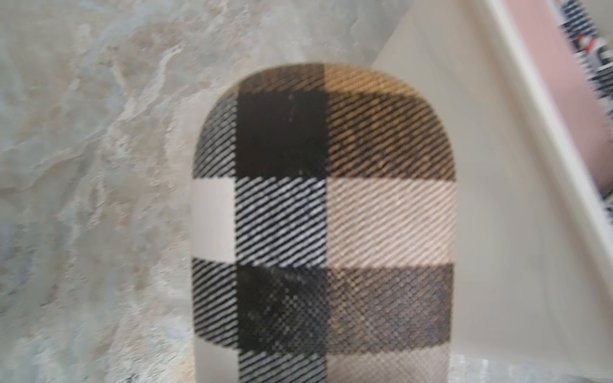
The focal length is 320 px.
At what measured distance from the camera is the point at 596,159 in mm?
211

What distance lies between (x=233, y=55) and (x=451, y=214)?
29.7 cm

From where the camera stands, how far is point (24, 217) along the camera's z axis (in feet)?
0.674

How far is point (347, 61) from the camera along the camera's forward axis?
380 mm

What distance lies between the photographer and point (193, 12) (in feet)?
1.029

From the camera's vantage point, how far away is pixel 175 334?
0.710 feet

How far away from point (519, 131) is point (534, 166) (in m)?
0.022

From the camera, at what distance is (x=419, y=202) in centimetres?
6.1

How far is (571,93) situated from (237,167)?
0.256 m

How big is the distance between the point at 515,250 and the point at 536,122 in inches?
3.16

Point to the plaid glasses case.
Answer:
(323, 240)

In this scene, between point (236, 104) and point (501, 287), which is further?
point (501, 287)

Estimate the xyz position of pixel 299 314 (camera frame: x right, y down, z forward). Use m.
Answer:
(-0.001, 0.021, 0.057)

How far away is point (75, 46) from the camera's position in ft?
0.843

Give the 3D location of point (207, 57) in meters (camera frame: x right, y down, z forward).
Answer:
(-0.090, -0.113, 0.304)

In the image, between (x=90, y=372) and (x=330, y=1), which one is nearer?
(x=90, y=372)

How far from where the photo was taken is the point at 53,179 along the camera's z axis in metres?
0.220

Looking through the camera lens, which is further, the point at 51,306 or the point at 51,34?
the point at 51,34
